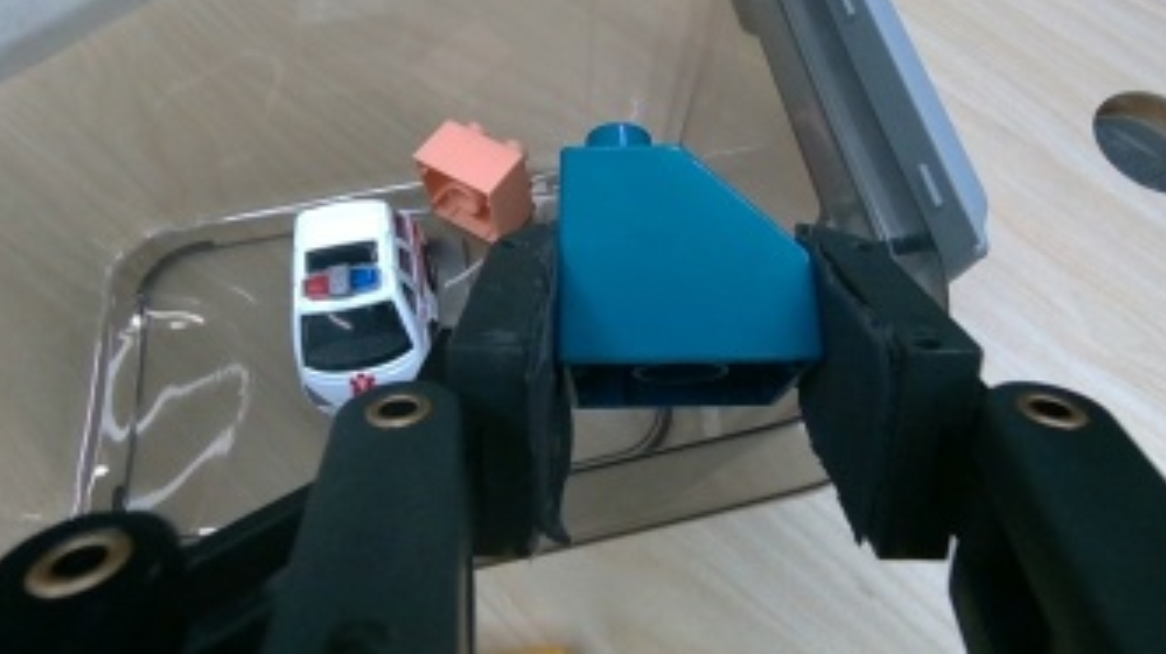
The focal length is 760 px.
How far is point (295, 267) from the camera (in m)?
0.222
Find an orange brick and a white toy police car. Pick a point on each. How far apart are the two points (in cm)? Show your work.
Orange brick: pixel (474, 176), depth ≈ 24.8 cm
White toy police car: pixel (355, 306), depth ≈ 21.8 cm
Offset across the image ≈ 4.9 cm
Depth offset = 24.8 - 21.8 = 3.0 cm
Total distance = √(offset across the image² + depth offset²) = √(4.9² + 3.0²) = 5.7 cm
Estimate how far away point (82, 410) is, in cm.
24.5
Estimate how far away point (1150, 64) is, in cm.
32.4
